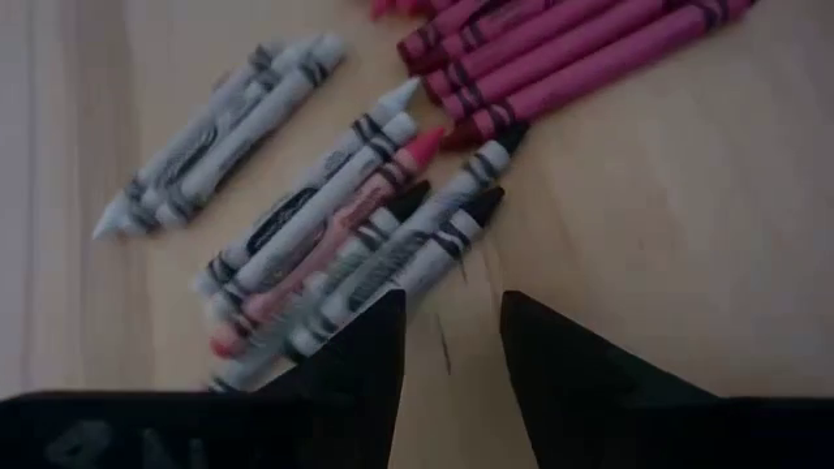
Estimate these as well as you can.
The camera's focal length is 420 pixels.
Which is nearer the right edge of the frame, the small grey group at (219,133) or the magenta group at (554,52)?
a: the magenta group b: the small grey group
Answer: a
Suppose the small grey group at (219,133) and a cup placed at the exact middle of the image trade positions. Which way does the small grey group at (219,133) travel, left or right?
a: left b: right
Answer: b
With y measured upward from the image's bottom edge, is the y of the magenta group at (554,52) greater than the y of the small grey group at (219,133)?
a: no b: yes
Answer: b
